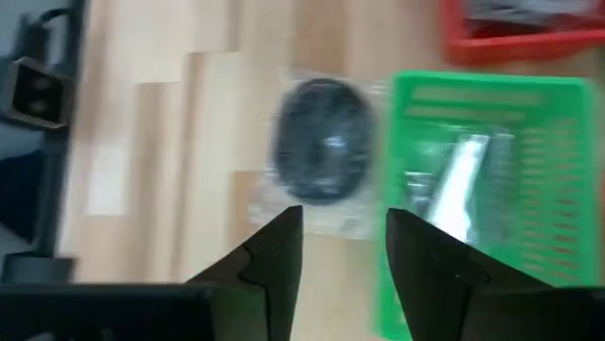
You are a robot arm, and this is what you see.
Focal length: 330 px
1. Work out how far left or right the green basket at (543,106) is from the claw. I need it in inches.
5.3 inches right
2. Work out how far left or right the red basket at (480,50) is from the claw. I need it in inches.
3.8 inches right
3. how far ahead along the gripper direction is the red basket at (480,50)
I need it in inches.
About 4.8 inches
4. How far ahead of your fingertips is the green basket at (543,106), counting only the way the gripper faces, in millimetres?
About 108 millimetres
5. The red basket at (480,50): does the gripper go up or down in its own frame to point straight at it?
Up
